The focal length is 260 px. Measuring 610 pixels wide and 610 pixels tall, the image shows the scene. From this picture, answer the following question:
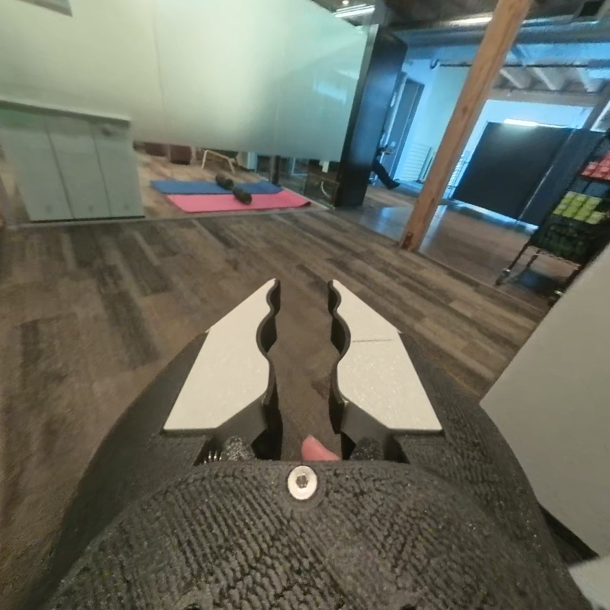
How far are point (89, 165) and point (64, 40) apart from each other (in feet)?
2.376

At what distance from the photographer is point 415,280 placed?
240.3cm

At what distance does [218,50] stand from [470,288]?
3081 mm

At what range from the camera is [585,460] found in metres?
0.767

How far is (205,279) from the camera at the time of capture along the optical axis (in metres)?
1.807

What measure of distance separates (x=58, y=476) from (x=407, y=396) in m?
1.176

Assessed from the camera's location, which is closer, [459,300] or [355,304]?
[355,304]

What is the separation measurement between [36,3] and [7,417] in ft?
7.644

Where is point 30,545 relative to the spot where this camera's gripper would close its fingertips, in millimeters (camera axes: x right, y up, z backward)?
(-712, -639, -511)

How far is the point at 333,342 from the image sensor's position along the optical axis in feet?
0.370

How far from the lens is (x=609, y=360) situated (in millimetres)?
675

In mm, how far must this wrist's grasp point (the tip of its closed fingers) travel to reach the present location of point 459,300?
2476

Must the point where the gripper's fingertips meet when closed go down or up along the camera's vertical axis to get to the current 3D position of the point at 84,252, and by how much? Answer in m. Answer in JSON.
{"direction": "up", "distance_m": 0.361}

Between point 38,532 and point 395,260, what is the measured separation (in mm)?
2868

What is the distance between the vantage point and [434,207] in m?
2.738

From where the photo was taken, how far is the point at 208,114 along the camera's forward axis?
7.718 ft

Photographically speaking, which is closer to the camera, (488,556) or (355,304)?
(488,556)

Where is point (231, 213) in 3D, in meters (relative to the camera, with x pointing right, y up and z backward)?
(-0.866, 1.071, -3.012)

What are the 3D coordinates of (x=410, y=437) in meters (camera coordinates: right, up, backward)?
(0.026, -0.032, -0.062)

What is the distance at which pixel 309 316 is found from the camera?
65.66 inches

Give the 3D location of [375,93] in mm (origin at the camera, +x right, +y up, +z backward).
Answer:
(917, 2737, -3318)

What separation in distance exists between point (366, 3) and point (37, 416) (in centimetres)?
591.6

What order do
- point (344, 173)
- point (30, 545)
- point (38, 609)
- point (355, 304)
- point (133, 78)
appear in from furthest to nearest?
point (344, 173), point (133, 78), point (30, 545), point (355, 304), point (38, 609)

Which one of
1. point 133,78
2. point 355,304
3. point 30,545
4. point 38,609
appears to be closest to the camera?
point 38,609

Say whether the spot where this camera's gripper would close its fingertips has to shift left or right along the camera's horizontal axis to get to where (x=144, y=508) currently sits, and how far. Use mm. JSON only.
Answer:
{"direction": "left", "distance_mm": 29}

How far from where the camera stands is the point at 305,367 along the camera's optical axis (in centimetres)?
131.5

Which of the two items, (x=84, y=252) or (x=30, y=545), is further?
(x=84, y=252)
